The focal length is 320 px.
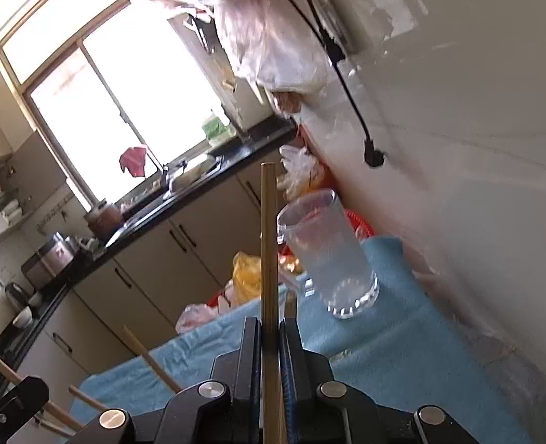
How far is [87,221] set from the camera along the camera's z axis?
67.46 inches

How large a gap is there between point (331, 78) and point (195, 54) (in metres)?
1.472

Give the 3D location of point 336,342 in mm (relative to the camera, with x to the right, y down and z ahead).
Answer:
(79, 147, 367)

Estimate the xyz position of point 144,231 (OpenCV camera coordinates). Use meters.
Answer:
(-0.607, 0.037, 1.421)

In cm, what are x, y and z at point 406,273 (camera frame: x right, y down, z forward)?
(18.6, 7.0, 41.3)

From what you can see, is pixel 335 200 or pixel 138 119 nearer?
pixel 335 200

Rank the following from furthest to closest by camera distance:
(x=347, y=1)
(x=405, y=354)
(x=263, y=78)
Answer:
(x=263, y=78), (x=347, y=1), (x=405, y=354)

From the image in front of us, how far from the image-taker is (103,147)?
1.860 meters

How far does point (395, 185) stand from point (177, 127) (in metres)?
1.601

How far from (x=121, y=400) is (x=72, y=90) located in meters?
2.031

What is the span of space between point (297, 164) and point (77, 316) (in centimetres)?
134.3

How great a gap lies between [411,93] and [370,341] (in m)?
0.305

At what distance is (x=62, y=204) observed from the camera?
1830 millimetres

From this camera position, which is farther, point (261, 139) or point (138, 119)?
point (138, 119)

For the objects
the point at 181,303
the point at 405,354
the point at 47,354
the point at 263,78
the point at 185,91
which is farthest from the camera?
the point at 185,91

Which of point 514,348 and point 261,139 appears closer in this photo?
point 514,348

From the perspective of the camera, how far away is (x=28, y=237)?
1.852 meters

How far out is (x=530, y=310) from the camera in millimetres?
287

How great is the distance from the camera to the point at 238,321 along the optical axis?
50.8 cm

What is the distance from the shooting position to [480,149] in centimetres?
27.5

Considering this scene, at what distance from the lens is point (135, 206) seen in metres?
1.889

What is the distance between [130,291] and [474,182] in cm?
159.7

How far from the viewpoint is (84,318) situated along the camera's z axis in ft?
4.733
